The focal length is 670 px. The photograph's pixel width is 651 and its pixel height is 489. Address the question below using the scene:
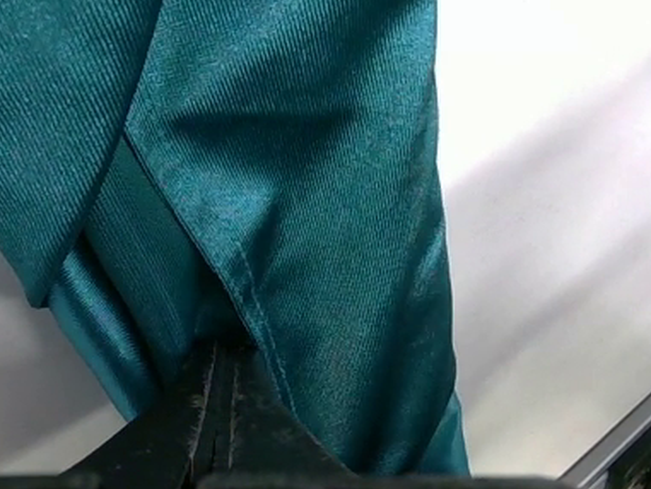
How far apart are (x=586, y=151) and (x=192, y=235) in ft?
0.510

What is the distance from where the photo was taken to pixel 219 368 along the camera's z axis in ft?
0.396

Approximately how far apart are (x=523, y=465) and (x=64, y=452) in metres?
0.256

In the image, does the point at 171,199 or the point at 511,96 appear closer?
the point at 171,199

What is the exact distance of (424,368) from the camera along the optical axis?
0.183 metres

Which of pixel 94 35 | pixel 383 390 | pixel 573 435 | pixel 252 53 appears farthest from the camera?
pixel 573 435

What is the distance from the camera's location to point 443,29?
6.15 inches

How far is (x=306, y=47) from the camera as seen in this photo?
120mm

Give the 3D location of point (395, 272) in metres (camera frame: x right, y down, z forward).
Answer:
(0.016, 0.007, 0.156)

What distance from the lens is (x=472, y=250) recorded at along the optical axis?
20.8 cm

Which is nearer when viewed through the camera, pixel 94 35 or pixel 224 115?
pixel 94 35

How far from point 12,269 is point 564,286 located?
0.214m

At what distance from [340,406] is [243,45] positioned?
94 mm

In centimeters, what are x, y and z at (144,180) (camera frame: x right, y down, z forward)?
(-3.1, -1.1, 11.3)

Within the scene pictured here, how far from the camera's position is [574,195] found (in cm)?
23.7

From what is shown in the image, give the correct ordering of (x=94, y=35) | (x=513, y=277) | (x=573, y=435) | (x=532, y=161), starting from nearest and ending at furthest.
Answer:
1. (x=94, y=35)
2. (x=532, y=161)
3. (x=513, y=277)
4. (x=573, y=435)

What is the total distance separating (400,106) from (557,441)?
264 mm

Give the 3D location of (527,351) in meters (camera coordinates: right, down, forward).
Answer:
(0.078, 0.042, 0.270)

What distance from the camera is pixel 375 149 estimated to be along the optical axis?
0.141 metres

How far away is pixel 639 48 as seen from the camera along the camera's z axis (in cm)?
22.0

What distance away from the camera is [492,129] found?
7.37 inches

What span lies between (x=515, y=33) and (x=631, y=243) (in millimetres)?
148

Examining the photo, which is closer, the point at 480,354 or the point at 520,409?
the point at 480,354
